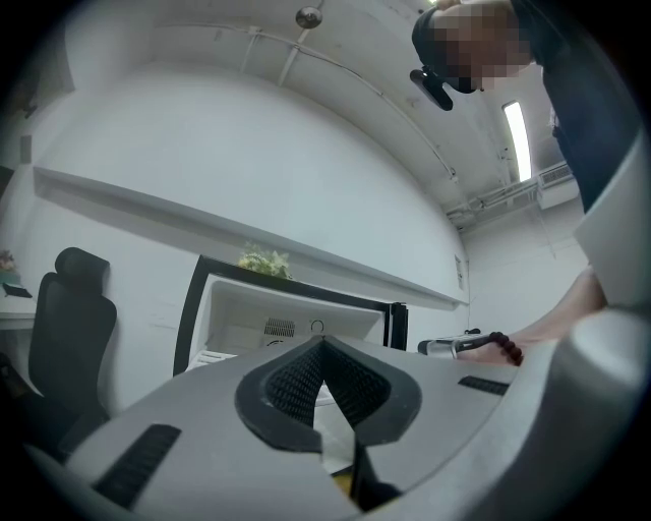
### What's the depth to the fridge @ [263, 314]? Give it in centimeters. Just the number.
38.5

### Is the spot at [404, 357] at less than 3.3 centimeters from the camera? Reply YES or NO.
NO.

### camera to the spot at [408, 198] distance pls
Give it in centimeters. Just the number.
139.8

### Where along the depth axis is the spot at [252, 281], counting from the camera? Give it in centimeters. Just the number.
19.9

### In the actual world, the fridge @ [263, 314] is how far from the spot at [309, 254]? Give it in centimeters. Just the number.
43.6

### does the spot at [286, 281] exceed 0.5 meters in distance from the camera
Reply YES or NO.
NO.

